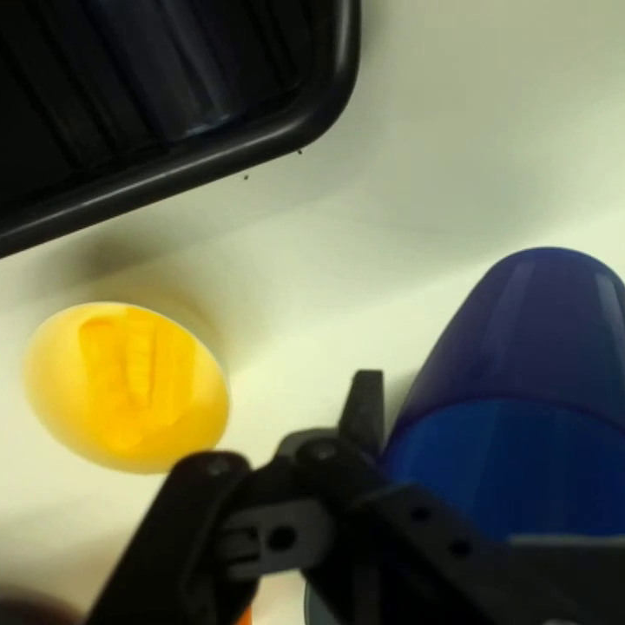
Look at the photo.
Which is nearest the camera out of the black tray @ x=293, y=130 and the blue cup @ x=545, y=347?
The blue cup.
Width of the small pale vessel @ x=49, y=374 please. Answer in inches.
3.2 in.
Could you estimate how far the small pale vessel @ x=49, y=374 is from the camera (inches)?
10.2 in.
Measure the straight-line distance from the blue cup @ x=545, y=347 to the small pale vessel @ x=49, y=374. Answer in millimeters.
209 mm.
